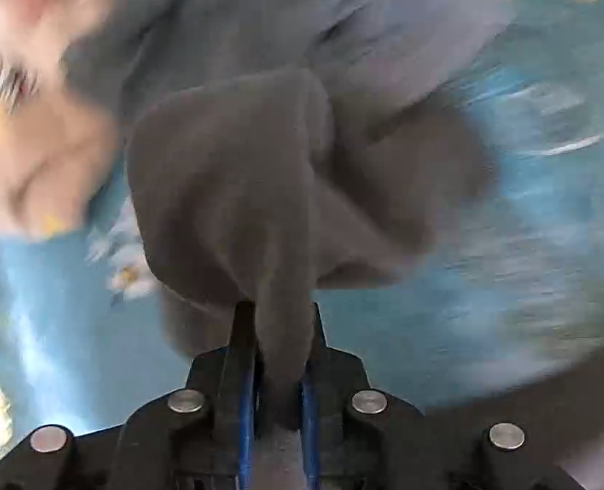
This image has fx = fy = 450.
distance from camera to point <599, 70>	8 inches
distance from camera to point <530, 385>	9 inches
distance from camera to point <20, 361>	18 inches
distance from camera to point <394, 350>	10 inches
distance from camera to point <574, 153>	8 inches
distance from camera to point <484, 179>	9 inches
